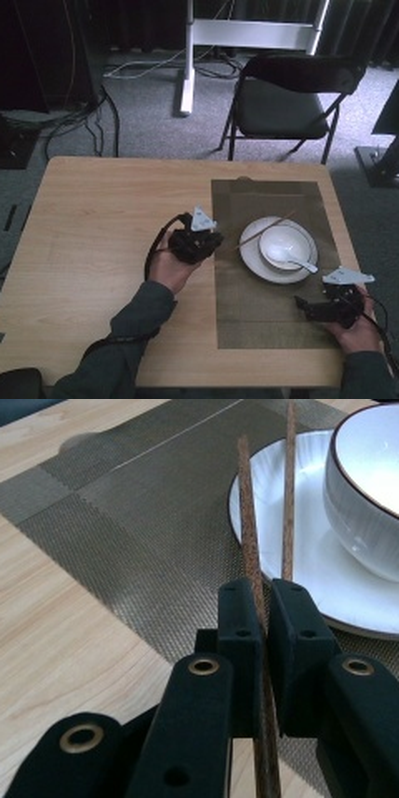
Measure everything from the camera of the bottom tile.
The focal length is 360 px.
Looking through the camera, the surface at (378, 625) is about 187 mm away.
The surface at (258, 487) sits 250 mm from the camera.
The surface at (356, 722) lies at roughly 58 mm from the camera.
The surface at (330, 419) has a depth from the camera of 334 mm.
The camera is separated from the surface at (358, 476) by 217 mm.
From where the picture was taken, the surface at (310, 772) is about 160 mm away.
